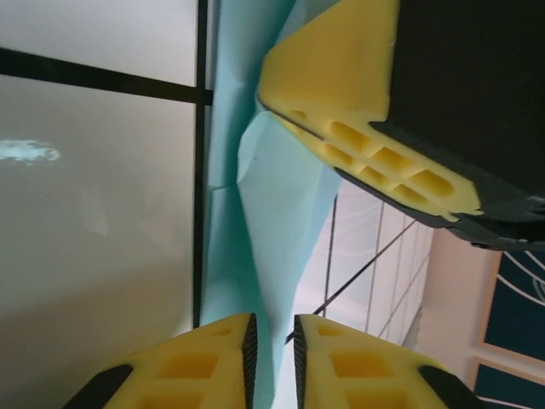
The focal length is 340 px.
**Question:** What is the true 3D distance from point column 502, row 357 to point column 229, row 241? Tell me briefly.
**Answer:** Just about 0.713 meters.

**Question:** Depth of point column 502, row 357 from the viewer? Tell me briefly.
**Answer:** Around 0.606 meters.

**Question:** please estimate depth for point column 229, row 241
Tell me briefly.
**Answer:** Depth: 0.105 meters.

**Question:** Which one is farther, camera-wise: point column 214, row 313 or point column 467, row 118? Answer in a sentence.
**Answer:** It would be point column 214, row 313.

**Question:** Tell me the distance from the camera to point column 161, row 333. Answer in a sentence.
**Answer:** It's roughly 0.089 meters from the lens.

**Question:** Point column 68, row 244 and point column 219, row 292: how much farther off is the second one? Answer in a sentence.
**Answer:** My estimate is 0.040 meters.

